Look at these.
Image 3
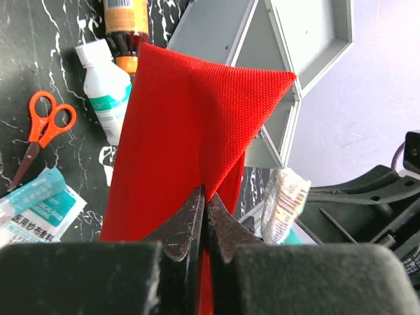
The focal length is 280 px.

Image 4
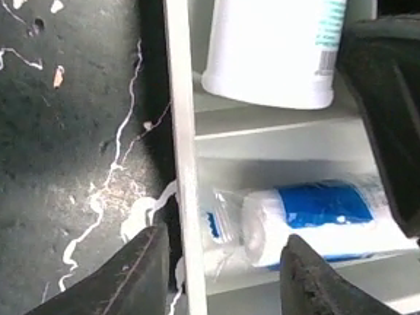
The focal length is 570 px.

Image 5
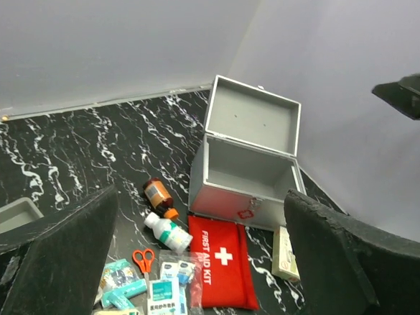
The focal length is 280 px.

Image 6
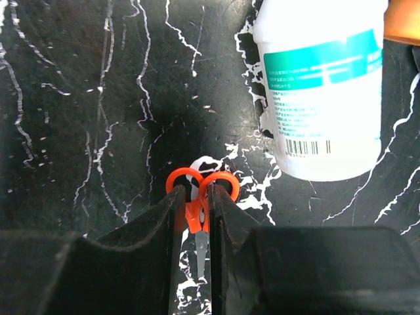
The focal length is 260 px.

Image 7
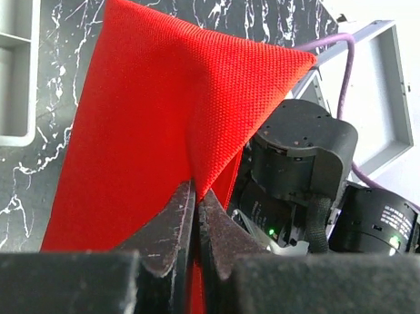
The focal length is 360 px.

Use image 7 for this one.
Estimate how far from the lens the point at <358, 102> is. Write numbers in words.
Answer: Twenty-four inches.
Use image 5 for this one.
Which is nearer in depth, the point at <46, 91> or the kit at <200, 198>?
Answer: The kit at <200, 198>.
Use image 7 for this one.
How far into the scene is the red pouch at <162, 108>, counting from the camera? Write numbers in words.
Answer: Six inches.
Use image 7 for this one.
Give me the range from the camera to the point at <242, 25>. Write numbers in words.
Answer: Twenty-three inches.
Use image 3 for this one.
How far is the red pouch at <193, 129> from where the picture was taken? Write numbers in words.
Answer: Six inches.
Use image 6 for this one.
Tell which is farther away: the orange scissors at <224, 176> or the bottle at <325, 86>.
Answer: The orange scissors.
